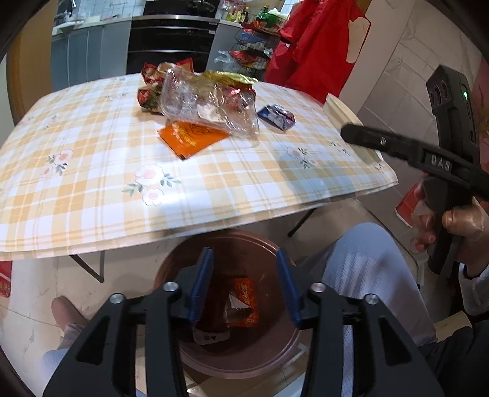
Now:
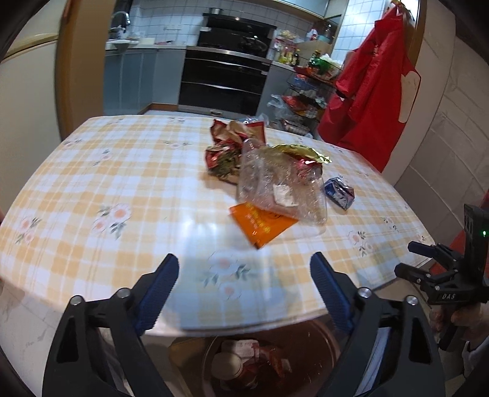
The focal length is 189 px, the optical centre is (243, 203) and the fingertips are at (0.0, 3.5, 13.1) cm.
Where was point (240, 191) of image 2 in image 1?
[164, 112]
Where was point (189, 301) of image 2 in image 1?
[114, 211]
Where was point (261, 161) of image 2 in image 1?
[186, 87]
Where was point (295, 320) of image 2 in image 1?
[228, 224]
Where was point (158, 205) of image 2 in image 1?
[95, 142]
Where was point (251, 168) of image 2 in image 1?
[174, 93]
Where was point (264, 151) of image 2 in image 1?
[189, 79]
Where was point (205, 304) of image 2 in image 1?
[129, 211]
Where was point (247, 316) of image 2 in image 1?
[171, 219]
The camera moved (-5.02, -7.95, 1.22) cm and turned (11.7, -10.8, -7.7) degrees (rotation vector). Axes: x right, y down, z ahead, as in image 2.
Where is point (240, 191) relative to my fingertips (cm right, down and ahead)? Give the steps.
Same point in image 1: (164, 112)
Lens distortion: too large to triangulate
Depth: about 26.4 cm
Right of the camera = (x - centre x) * depth / focal length = (240 - 243) * 26.4 / 189 = -0.4 cm
Down from the camera = (y - centre y) * depth / focal length = (191 - 203) * 26.4 / 189 = -1.7 cm
From the fingertips = (right, down, depth) - fingertips = (-0.4, -1.7, 26.4) - (0.0, 3.5, 13.1) = (-0.4, -5.2, 13.3) cm
Between the fingers? no
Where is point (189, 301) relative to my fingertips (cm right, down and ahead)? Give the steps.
Same point in image 1: (114, 211)
Lens distortion: too large to triangulate
Depth: about 18.4 cm
Right of the camera: about -6.1 cm
Down from the camera: about 11.0 cm
From the fingertips = (right, down, depth) - fingertips = (-6.1, 11.0, 18.4) - (0.0, 3.5, 13.1) = (-6.1, 7.5, 5.3) cm
Between the fingers? no
